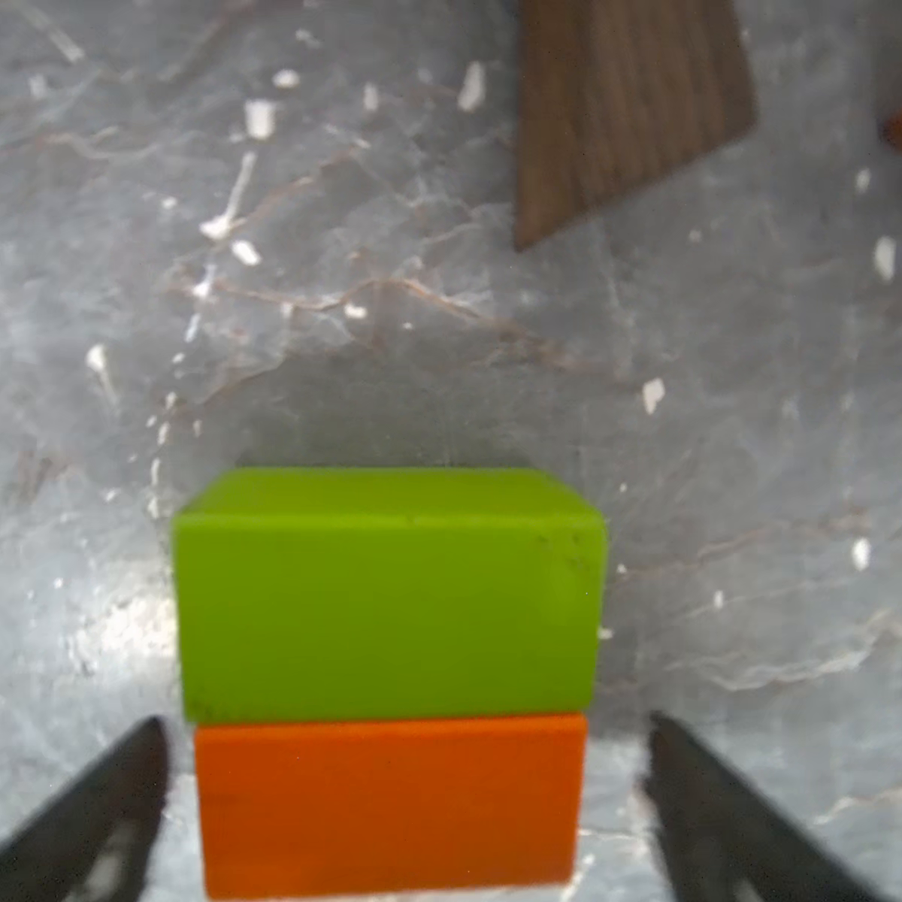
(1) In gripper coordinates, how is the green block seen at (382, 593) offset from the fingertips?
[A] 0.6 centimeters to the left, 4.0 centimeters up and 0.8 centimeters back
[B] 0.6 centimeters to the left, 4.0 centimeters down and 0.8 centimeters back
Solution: [A]
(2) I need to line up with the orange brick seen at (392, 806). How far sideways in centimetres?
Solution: 0.4 centimeters to the left
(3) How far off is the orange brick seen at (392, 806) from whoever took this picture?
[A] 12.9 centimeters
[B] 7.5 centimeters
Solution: [B]
